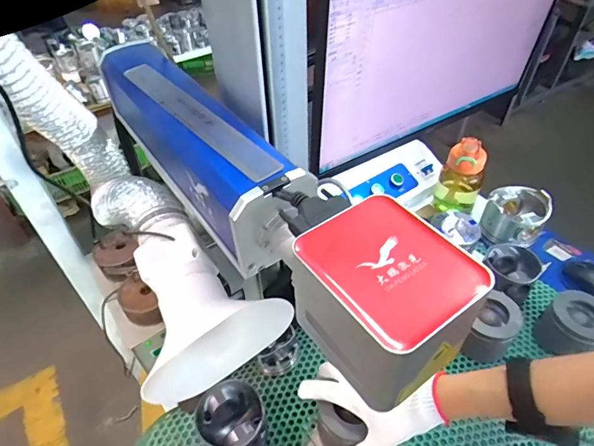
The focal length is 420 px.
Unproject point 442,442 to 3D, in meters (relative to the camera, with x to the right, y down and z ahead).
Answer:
(0.204, 0.308, 0.588)

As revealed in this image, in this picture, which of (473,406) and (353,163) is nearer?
(473,406)

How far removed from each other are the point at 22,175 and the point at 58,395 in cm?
118.1

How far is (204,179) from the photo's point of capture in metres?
0.437

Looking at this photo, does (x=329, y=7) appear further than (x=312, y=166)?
No

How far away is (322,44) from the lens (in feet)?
1.624

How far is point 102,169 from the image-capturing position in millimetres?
767

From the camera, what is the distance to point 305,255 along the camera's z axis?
0.304 metres

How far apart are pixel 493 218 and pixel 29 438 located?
155.0 centimetres

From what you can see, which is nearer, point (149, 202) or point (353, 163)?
point (149, 202)

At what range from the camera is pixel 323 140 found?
60.3 centimetres

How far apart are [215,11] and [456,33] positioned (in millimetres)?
676

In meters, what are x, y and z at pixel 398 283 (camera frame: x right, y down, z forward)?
(0.071, 0.042, 0.290)

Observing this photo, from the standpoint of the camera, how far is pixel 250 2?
0.434 metres

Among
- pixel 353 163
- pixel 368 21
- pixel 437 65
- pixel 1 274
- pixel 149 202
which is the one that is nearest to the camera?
pixel 368 21

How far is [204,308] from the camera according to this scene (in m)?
0.476

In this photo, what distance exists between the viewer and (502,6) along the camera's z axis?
2.468 ft

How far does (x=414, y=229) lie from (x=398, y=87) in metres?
1.081

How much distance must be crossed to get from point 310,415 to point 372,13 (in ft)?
1.819

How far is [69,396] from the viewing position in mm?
1489

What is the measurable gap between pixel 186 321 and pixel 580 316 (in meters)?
0.608

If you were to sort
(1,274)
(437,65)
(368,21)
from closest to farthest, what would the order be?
(368,21) → (437,65) → (1,274)

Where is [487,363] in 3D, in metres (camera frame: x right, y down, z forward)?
(0.305, 0.224, 0.669)
